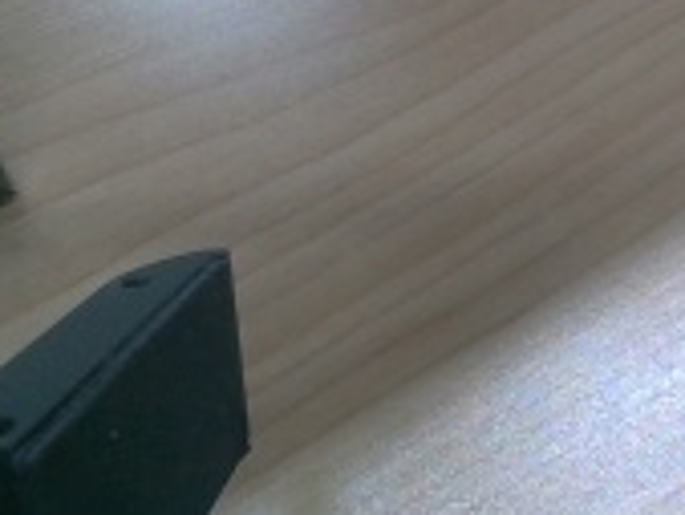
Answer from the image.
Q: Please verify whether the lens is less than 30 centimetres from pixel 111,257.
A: Yes.
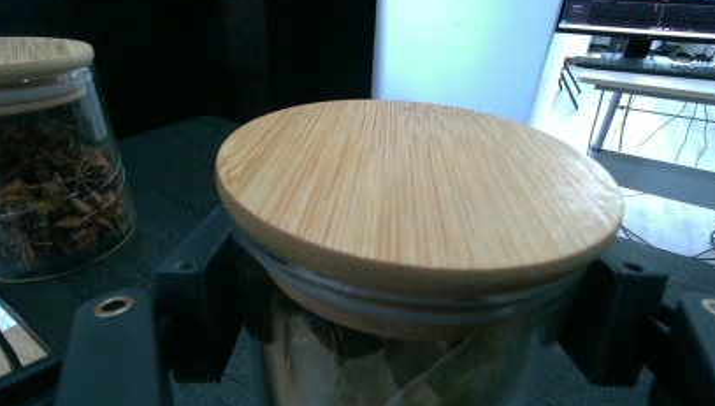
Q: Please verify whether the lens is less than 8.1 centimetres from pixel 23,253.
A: No.
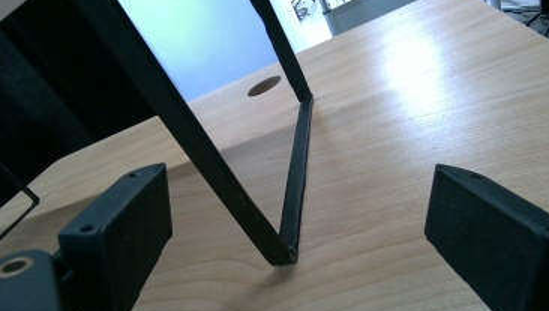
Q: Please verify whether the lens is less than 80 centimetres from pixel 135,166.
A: Yes.
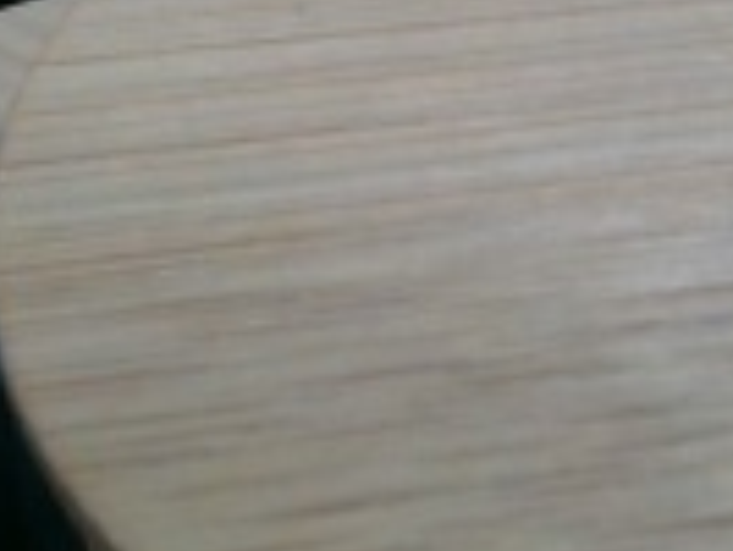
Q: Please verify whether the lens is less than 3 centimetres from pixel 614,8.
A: No.
